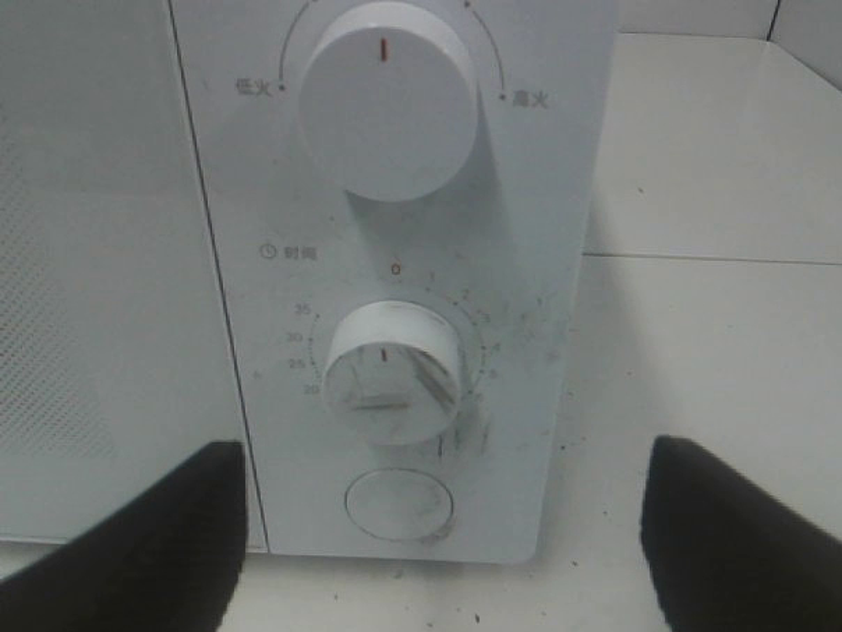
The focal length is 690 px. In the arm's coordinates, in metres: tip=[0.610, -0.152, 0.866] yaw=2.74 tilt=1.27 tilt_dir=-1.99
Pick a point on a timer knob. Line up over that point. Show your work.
Timer knob: at (392, 374)
Spot straight below the gripper: below the image
Offset right in the image ≈ -0.011 m
Offset up in the image ≈ 0.055 m
Image right, in the arm's axes = (cos(yaw), sin(yaw)) = (cos(2.74), sin(2.74)) = (-0.920, 0.391)
Image up, in the arm's axes = (-sin(yaw), cos(yaw)) = (-0.391, -0.920)
Move = offset right × image right + offset up × image up = -0.011 × (-0.920, 0.391) + 0.055 × (-0.391, -0.920) = (-0.011, -0.055) m
Goal = tip + move = (0.610, -0.152) + (-0.011, -0.055) = (0.599, -0.207) m
Distance to move = √((-0.011)² + (-0.055)²) = 0.056 m
Already lined up (within 0.02 m)? 0.056 ≥ 0.02, so no
